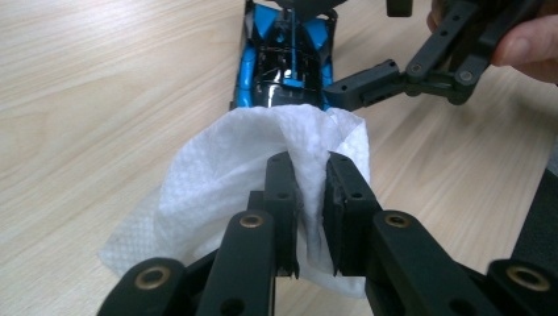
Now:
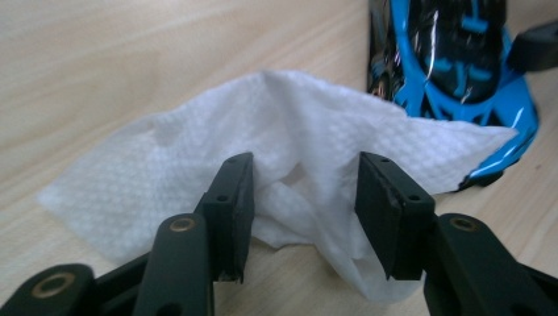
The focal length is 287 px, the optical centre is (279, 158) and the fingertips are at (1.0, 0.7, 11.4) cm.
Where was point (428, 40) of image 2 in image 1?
[265, 93]
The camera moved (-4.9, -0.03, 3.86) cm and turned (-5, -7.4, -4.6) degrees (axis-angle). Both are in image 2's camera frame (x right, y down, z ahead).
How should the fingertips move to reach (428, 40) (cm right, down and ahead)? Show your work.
Match in image 1: (265, 93)
Lens distortion: small
Corrected for the turn = (265, 93) rotated by (5, 7.4, 4.6) degrees = (309, 66)
Parallax in x = 309 − 428 = -119 px
Pixels from centre = 309 − 279 = 30 px
Depth = (focal length × move right − pixels from centre × move ahead) ÷ parallax = (287 × (-4.9) − 30 × 3.86) ÷ (-119) = (-1406.3 − 115.8) ÷ (-119) = -1522.1 ÷ (-119) = 12.8 cm
Right of the camera = (x − centre x) × depth ÷ focal length = (428 − 279) × 12.8 ÷ 287 = 6.6 cm
Down from the camera = (y − centre y) × depth ÷ focal length = (40 − 158) × 12.8 ÷ 287 = -5.3 cm
Offset = (right, down, depth) − fingertips = (6.6, -5.3, 12.8) − (1.0, 0.7, 11.4) = (5.6, -6.0, 1.4) cm
Between the fingers? no
